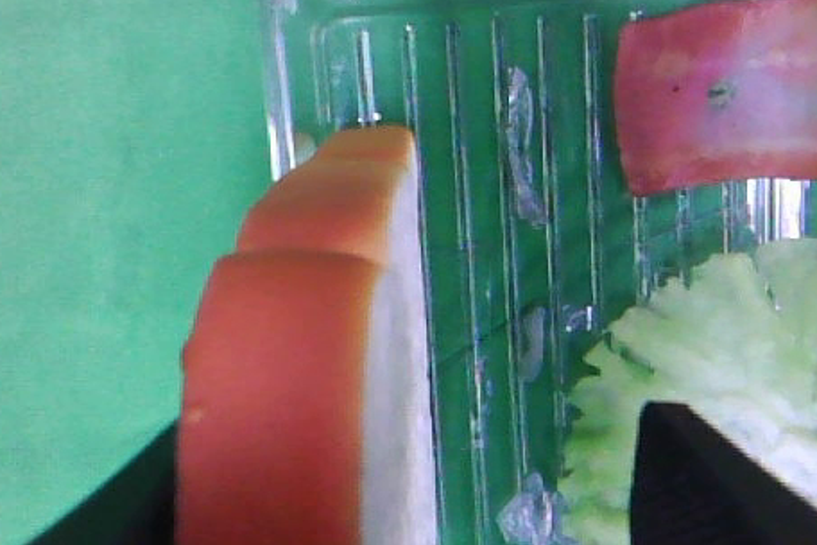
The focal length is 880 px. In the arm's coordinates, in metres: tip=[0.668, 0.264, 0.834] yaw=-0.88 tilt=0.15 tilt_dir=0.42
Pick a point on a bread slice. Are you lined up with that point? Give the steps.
Bread slice: at (307, 454)
Where the gripper would land: (404, 276)
Error right in the image ≈ -0.014 m
Error up in the image ≈ 0.017 m (as if seen from straight overhead; perspective puts the point's pixel below the landing spot)
Image right, in the arm's axes = (cos(yaw), sin(yaw)) = (cos(-0.88), sin(-0.88)) = (0.637, -0.771)
Image up, in the arm's axes = (-sin(yaw), cos(yaw)) = (0.771, 0.637)
Move = error right × image right + error up × image up = -0.014 × (0.637, -0.771) + 0.017 × (0.771, 0.637) = (0.004, 0.022) m
Goal = tip + move = (0.668, 0.264) + (0.004, 0.022) = (0.672, 0.286) m
Length of the move = √(0.004² + 0.022²) = 0.022 m
Lined up (within 0.02 m)? 0.022 ≥ 0.02, so no
